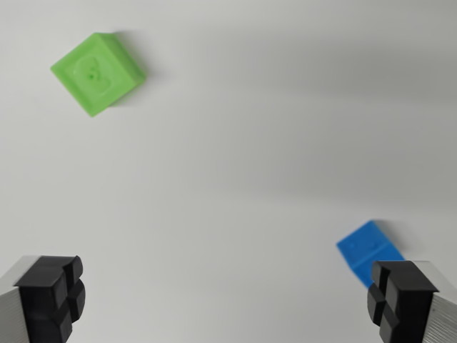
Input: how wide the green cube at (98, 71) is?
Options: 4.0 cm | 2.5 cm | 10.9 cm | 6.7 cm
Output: 6.7 cm
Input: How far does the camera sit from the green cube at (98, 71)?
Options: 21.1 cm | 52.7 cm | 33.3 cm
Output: 33.3 cm
